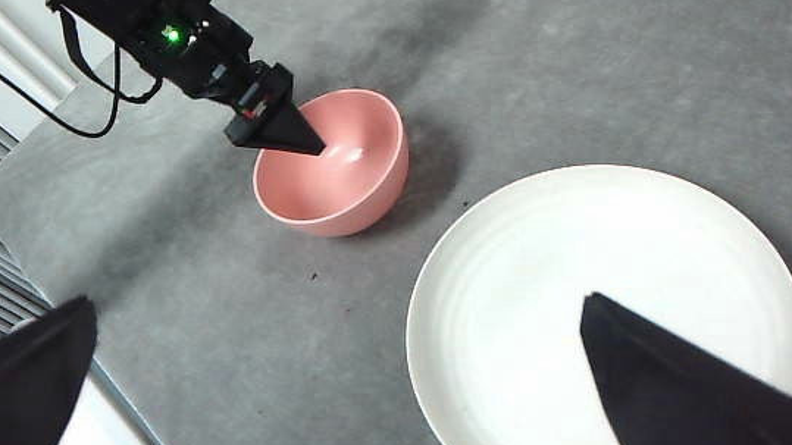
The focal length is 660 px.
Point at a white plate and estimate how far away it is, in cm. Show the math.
Pixel: (644, 238)
Edge pixels: (444, 444), (743, 217)
Size in pixels = sqrt((743 - 444)^2 + (444 - 217)^2) = 375 px
Actual size: about 20.0 cm
Depth = focal length * actual size / size in pixels = 660 * 20.0 / 375 = 35.2 cm
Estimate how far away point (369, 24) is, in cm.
63.9
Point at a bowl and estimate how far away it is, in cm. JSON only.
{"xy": [334, 194], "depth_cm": 51.5}
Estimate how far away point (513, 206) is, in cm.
42.9
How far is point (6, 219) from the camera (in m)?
0.712
